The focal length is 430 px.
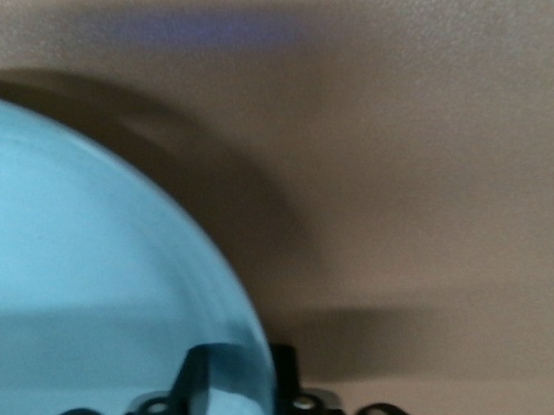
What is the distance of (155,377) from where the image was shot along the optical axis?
0.508 feet

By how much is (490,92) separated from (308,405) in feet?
0.34

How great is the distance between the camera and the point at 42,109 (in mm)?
133

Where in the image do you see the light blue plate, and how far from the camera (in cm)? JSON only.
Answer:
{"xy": [47, 279], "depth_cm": 14.3}

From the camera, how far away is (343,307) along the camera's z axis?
6.05 inches

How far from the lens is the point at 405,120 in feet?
0.42

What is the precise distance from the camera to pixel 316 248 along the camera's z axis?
0.14 metres

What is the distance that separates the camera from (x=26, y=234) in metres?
0.14

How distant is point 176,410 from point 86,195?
2.70 inches

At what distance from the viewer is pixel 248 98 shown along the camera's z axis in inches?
5.05

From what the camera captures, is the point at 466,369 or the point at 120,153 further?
the point at 466,369

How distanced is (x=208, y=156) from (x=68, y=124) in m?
0.04

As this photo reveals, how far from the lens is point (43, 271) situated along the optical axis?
0.14 m

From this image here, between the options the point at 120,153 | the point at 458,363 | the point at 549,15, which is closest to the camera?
the point at 549,15

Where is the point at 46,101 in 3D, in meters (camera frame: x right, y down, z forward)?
(-0.072, -0.033, 0.132)

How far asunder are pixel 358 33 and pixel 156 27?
57 mm

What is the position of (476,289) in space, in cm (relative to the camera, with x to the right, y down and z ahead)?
(6.9, 2.8, 14.7)

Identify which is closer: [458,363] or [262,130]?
[262,130]
